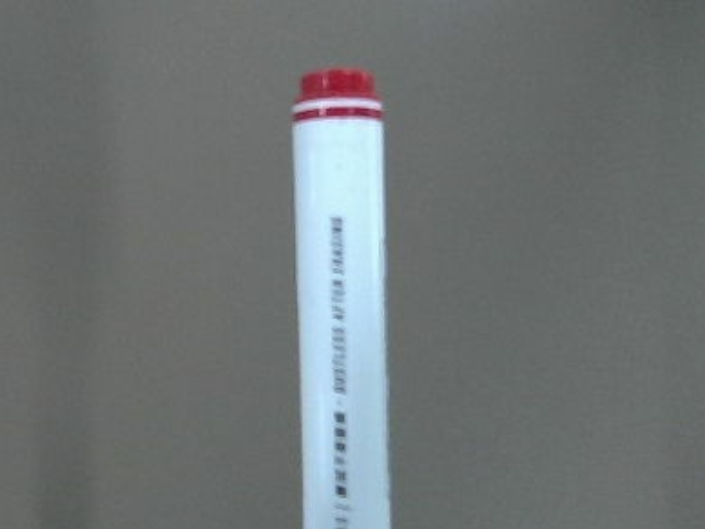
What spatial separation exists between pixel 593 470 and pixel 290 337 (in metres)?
0.115

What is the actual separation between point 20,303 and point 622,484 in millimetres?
214

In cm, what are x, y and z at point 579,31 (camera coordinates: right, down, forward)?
(7.8, -8.1, 29.7)

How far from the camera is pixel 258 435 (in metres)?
0.282

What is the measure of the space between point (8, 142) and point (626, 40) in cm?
21.3

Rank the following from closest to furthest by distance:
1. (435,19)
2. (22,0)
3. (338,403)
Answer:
(338,403) < (22,0) < (435,19)

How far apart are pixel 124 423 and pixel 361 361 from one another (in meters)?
0.168

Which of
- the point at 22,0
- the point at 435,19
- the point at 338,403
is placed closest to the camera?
the point at 338,403

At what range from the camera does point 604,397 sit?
301 millimetres

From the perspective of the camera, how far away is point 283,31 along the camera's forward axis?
281 mm

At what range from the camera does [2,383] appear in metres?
0.268

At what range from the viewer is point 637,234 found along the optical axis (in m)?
0.301

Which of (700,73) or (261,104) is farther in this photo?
(700,73)

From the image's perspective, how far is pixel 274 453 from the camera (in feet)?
0.927

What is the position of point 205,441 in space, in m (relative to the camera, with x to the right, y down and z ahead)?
(-0.049, 0.059, 0.279)

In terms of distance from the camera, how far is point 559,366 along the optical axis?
0.977ft

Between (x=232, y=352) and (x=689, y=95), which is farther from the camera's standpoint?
(x=689, y=95)

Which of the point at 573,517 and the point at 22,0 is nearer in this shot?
the point at 22,0

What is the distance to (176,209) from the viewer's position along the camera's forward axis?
276mm

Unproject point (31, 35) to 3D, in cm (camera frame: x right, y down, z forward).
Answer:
(-10.5, -7.5, 26.8)

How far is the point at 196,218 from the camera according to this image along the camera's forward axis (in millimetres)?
277

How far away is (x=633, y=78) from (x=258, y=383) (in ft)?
0.549

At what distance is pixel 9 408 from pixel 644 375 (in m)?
0.216
